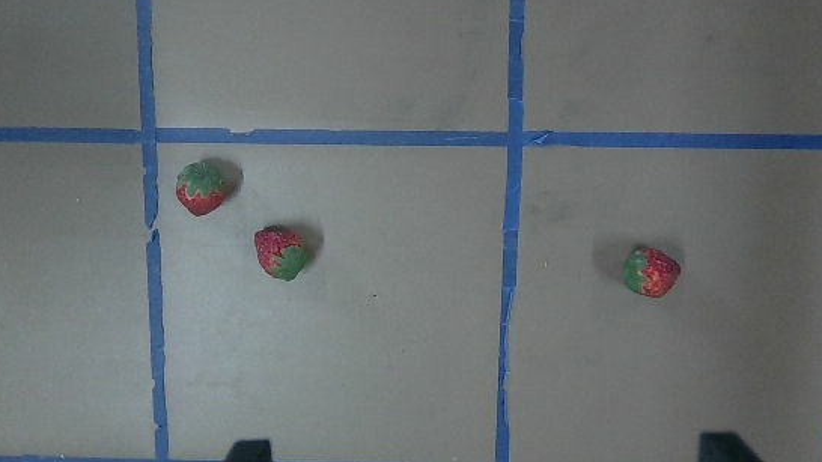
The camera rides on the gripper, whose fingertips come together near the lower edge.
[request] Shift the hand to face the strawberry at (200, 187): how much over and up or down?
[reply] left: 15.8cm, then up: 3.7cm
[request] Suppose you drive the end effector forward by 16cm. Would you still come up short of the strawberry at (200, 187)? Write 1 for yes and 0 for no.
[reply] 1
